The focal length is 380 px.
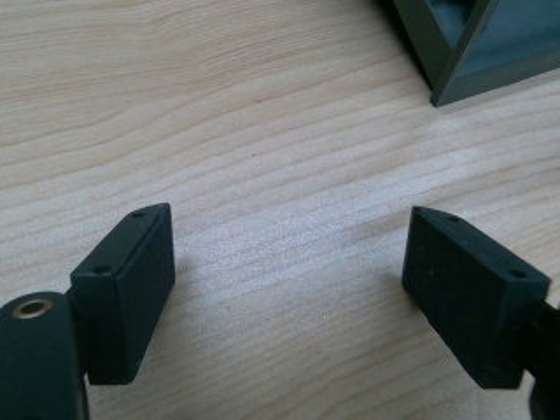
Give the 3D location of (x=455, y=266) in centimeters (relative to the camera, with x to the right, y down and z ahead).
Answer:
(3.4, 1.1, 7.7)

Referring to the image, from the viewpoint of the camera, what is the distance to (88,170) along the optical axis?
12.3 centimetres

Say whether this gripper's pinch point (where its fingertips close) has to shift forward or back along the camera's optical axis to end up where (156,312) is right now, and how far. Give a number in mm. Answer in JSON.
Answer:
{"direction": "back", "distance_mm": 35}

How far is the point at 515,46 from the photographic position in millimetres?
142

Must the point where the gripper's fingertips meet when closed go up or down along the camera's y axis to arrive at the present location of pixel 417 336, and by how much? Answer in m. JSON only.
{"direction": "down", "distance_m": 0.027}

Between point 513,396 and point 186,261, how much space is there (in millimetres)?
89

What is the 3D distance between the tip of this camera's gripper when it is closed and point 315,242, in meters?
0.01

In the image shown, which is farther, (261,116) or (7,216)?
(261,116)

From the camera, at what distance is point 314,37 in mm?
162

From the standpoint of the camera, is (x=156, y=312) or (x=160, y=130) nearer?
(x=156, y=312)

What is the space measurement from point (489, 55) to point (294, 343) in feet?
0.40

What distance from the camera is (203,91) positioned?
143 mm

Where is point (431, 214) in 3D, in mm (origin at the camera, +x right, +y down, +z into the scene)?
(35, 1, 90)

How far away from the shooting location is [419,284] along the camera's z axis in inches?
3.56

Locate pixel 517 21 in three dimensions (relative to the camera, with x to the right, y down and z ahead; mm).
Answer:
(86, -68, 143)

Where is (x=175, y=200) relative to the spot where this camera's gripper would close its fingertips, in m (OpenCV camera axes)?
(-0.035, -0.011, 0.006)

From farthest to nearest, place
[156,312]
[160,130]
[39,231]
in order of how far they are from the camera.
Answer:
[160,130], [39,231], [156,312]

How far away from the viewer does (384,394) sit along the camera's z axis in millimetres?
98

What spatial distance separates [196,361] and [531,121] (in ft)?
0.47

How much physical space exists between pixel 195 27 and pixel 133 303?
13.5cm

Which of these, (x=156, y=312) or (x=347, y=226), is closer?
(x=156, y=312)

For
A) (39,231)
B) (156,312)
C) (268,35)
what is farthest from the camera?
(268,35)

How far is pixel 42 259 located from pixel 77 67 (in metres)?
0.08

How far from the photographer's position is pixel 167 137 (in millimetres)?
132

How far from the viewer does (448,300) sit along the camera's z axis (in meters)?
0.08

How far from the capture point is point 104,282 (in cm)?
6.0

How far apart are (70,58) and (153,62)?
34 millimetres
